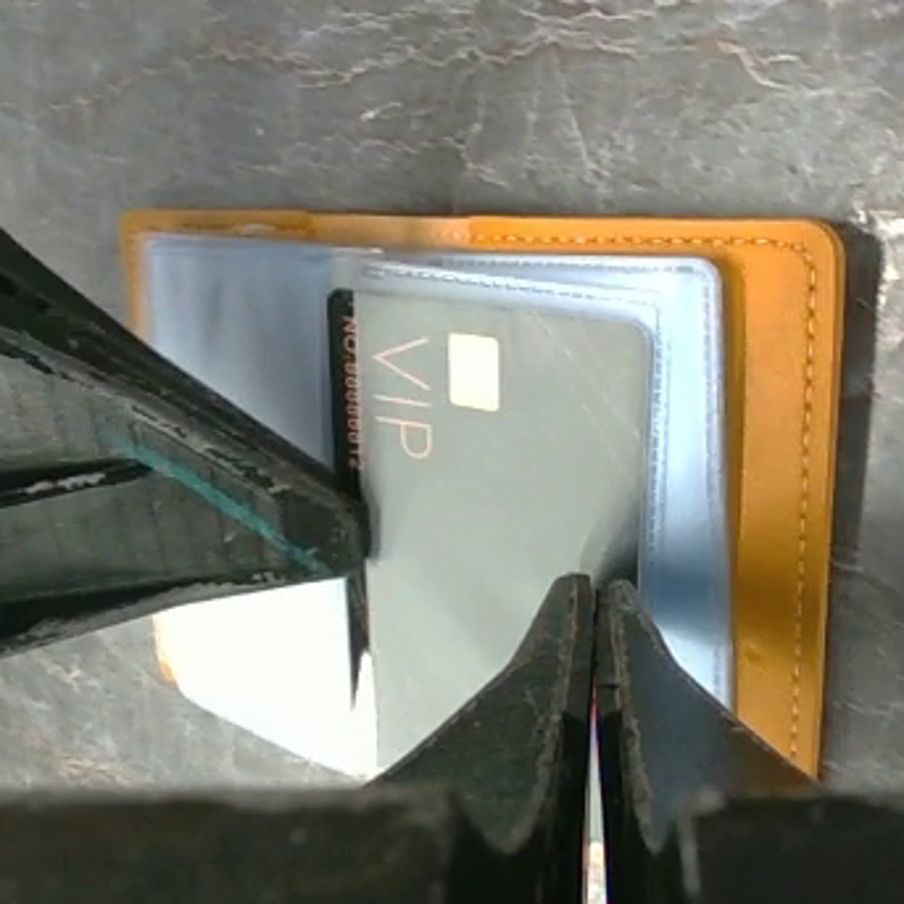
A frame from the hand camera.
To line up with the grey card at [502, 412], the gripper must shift left.
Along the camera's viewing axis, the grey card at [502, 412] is 15cm out.
